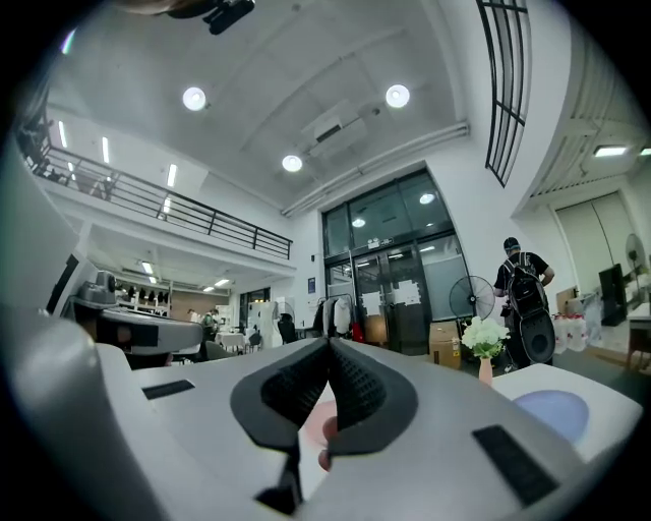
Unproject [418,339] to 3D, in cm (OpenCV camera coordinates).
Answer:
(199.8, 170.4, 302.2)

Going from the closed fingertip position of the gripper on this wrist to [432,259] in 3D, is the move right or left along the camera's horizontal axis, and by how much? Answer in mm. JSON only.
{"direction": "right", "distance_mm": 2408}

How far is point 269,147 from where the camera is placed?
4.051 meters

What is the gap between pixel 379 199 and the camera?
4.470 meters

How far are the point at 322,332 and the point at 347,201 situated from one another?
4.238 metres

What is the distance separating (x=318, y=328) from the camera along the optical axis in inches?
159.60

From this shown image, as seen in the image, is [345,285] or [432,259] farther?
[345,285]

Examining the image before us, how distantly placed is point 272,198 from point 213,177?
225.5cm

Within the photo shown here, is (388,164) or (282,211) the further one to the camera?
(282,211)

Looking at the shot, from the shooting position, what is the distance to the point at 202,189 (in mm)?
3530

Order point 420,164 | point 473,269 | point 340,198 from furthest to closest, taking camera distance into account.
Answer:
point 340,198
point 420,164
point 473,269

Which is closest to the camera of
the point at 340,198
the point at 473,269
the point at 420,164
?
the point at 473,269

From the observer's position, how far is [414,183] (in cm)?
388.2

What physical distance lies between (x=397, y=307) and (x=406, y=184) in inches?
138.59

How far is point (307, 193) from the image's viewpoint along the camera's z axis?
5.608 meters

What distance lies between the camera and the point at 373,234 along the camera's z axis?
14.307ft

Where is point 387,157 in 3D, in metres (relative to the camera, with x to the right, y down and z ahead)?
(1.609, -3.036, 3.727)

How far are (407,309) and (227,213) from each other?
5.601 m

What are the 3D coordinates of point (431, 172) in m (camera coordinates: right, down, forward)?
(2.655, -2.402, 3.265)

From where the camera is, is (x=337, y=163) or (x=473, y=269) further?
(x=337, y=163)

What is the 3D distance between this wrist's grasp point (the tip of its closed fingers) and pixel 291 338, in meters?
2.981

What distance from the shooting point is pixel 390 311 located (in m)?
3.558

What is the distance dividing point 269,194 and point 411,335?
6492mm

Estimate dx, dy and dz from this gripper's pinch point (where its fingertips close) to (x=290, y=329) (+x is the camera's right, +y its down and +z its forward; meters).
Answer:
(-0.737, 1.163, 2.608)

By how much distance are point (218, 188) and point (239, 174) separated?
1.082 metres

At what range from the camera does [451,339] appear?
6.862ft

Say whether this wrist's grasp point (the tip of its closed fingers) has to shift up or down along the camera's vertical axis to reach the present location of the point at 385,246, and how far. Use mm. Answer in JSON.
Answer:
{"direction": "up", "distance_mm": 510}
